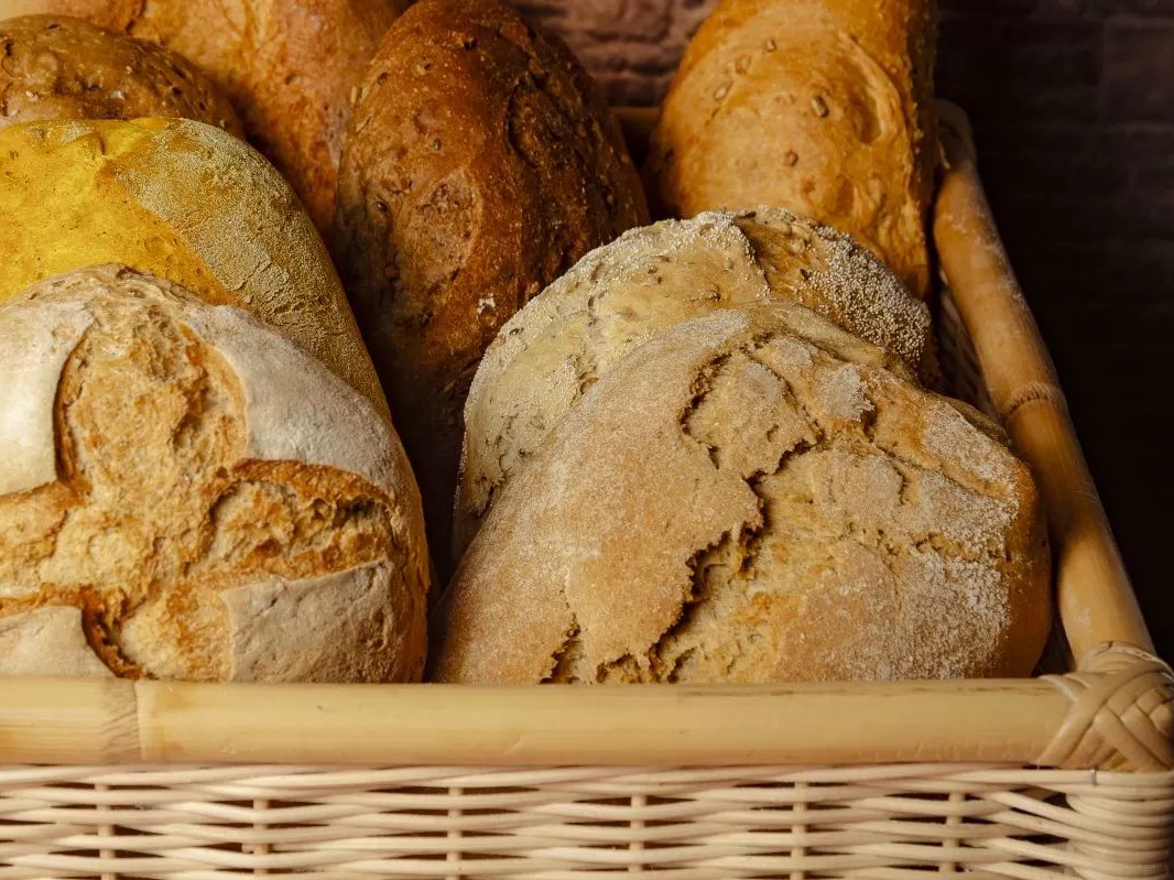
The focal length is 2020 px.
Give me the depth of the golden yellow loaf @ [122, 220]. Close to 808 mm.
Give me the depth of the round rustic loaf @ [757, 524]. Close to 684 mm.
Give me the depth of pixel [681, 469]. Close to 697 mm.
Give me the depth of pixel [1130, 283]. Close to 1179 mm.
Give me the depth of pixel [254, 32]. Close to 1001 mm.
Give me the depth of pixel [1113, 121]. Close to 1151 mm.
